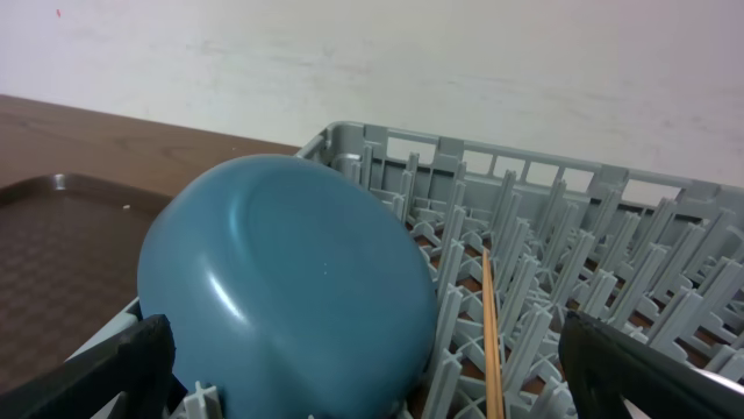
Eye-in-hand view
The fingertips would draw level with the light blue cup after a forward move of 90 millimetres.
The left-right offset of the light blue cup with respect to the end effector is 44 millimetres to the left.
